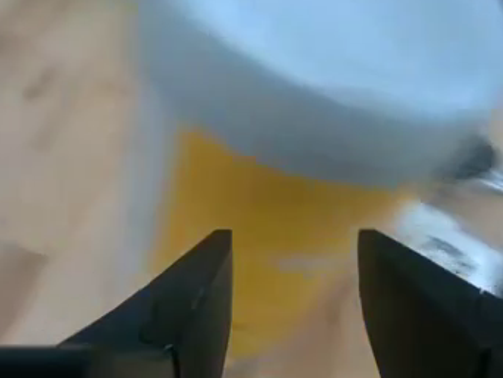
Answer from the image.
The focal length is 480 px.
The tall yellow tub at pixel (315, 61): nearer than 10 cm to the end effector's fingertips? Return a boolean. True
